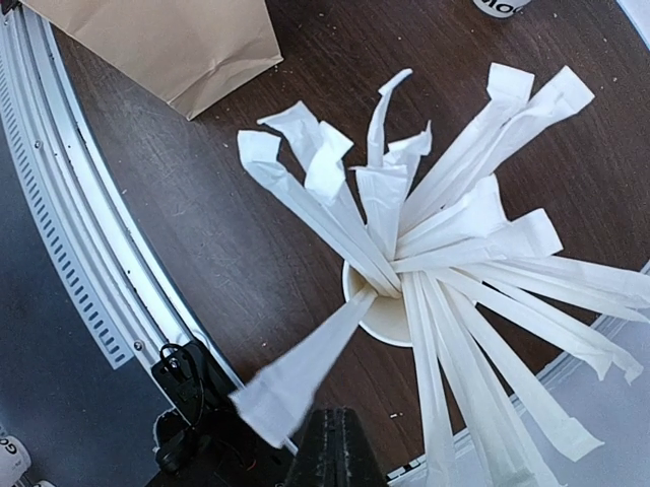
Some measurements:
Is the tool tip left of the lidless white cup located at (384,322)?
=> Yep
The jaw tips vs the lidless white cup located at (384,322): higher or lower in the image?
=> Lower
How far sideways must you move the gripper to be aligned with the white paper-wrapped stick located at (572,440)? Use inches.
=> Right: 4 inches
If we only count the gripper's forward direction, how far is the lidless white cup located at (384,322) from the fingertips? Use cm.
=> 11 centimetres
